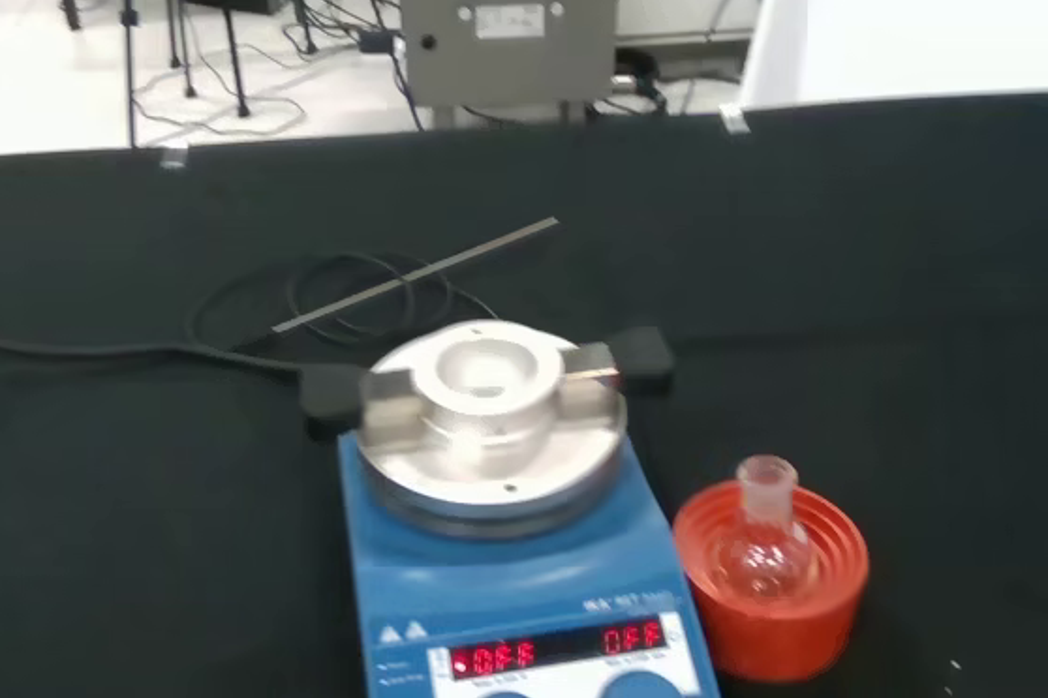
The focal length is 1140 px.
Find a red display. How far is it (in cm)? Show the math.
Location: (628, 637)
Edges: (453, 664), (662, 630)
Apparent size = √((662 - 453)² + (664 - 630)²) = 212 px
Physical size ≈ 9.9 cm
Distance from the camera = focal length × physical size / apparent size = 1140 × 9.9 / 212 = 53.2 cm
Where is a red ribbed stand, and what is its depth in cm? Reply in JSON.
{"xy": [761, 640], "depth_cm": 55.5}
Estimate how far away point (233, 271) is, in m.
0.867
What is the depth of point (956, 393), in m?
0.734
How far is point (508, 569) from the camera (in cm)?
55.5
